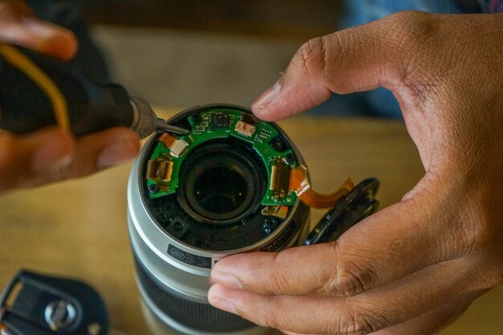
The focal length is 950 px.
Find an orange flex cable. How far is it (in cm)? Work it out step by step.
Location: (313, 195)
Opposite edges: (290, 181), (341, 197)
Apparent size = √((341 − 290)² + (197 − 181)²) = 53 px
Real size ≈ 1.8 cm
Depth = focal length × real size ÷ apparent size = 950 × 1.8 ÷ 53 = 32.3 cm
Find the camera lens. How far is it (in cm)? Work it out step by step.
Location: (221, 182)
Opposite edges: (181, 204), (259, 161)
Apparent size = √((259 − 181)² + (204 − 161)²) = 89 px
Real size ≈ 3.2 cm
Depth = focal length × real size ÷ apparent size = 950 × 3.2 ÷ 89 = 34.2 cm
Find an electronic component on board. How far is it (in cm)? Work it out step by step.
Location: (280, 178)
Opposite edges: (280, 159), (280, 197)
Apparent size = 197 − 159 = 38 px
Real size ≈ 1.3 cm
Depth = focal length × real size ÷ apparent size = 950 × 1.3 ÷ 38 = 32.5 cm
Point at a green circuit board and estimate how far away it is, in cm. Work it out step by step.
Location: (222, 129)
Opposite edges: (153, 150), (293, 153)
Apparent size = √((293 − 153)² + (153 − 150)²) = 140 px
Real size ≈ 4.9 cm
Depth = focal length × real size ÷ apparent size = 950 × 4.9 ÷ 140 = 33.2 cm
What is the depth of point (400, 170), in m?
0.421
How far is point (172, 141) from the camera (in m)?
0.332
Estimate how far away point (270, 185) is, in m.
0.328
